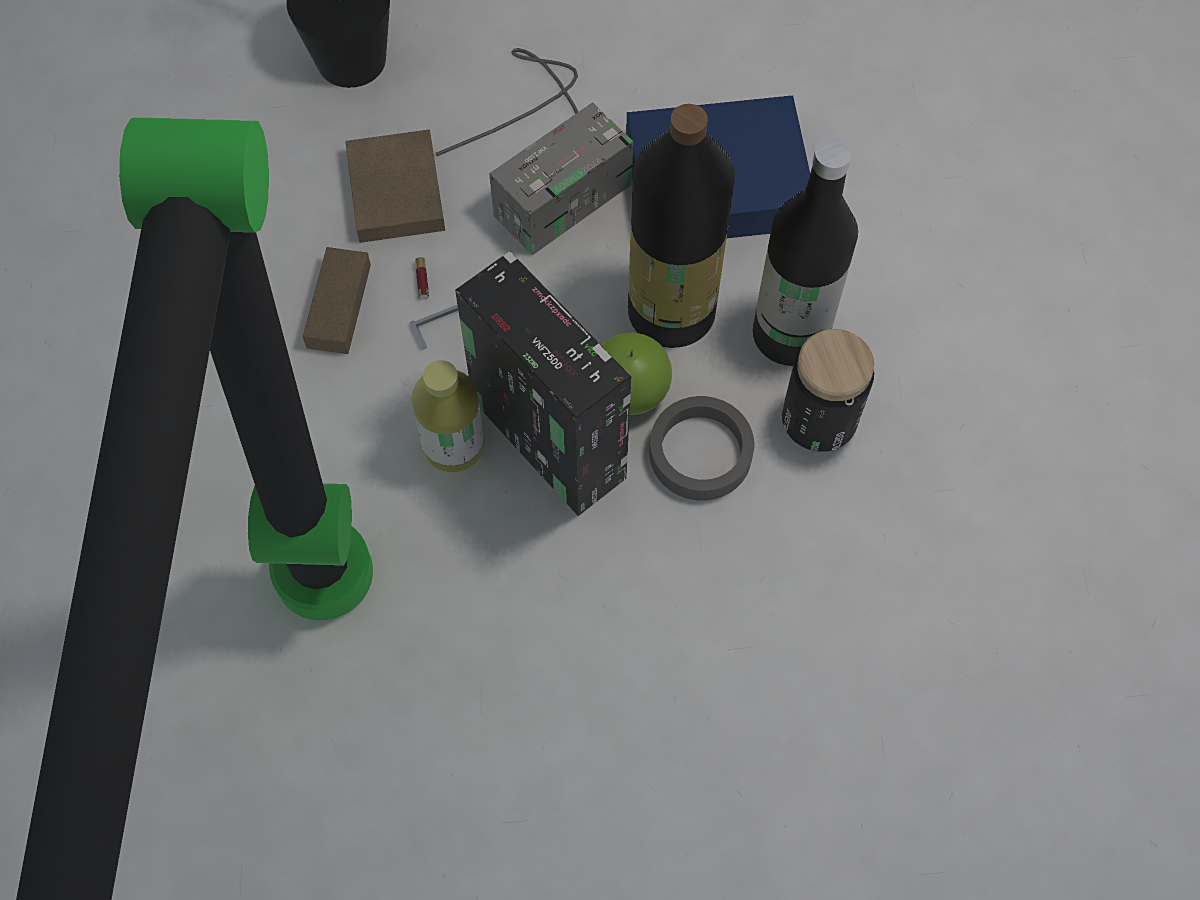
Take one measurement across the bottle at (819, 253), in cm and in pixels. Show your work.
True size ≈ 7.3 cm
Endpoints: (769, 241), (850, 261)
Apparent size = √((850 - 769)² + (261 - 241)²) = 83 px
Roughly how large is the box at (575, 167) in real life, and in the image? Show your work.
True size ≈ 15.2 cm
Endpoints: (500, 221), (624, 133)
Apparent size = √((624 - 500)² + (221 - 133)²) = 152 px
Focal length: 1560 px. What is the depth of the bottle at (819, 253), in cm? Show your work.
Depth = focal length × true size / apparent size = 1560 × 7.3 / 83 = 137.2 cm
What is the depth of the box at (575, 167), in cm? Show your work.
Depth = focal length × true size / apparent size = 1560 × 15.2 / 152 = 156.0 cm
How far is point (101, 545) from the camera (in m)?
0.912
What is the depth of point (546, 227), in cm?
155.7
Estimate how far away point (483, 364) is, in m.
1.397
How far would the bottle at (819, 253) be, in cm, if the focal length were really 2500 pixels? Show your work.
Depth = focal length × true size / apparent size = 2500 × 7.3 / 83 = 219.9 cm
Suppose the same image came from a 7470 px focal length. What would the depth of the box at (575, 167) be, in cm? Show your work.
Depth = focal length × true size / apparent size = 7470 × 15.2 / 152 = 747.0 cm
